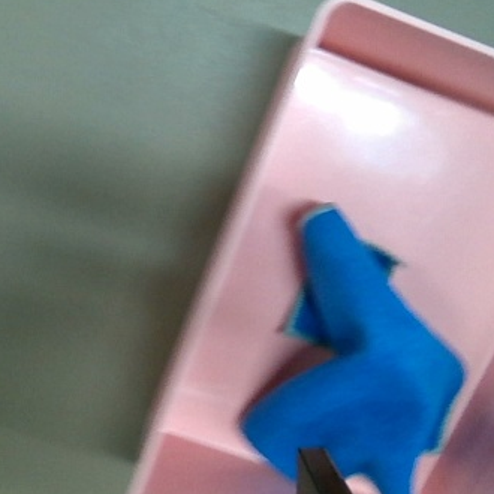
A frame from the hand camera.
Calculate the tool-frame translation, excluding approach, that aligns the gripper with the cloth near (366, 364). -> right: 5.2 inches / down: 1.3 inches
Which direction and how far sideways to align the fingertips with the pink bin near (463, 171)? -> right: 8.5 inches
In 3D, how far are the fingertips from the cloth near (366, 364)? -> approx. 8.8 inches
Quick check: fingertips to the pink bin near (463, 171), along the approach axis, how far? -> approx. 9.4 inches
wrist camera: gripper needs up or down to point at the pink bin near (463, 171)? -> up
